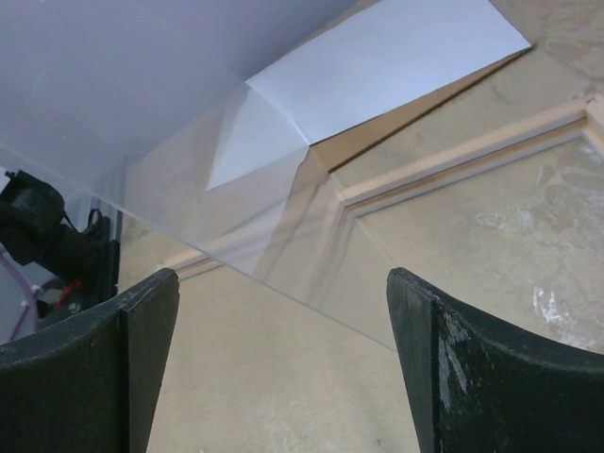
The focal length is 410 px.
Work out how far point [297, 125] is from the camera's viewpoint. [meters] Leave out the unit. 0.535
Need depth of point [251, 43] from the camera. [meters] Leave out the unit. 0.735
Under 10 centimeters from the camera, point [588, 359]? Yep
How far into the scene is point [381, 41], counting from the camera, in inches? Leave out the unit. 22.3
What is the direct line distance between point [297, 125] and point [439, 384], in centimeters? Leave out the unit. 46.8
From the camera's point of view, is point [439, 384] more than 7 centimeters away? Yep
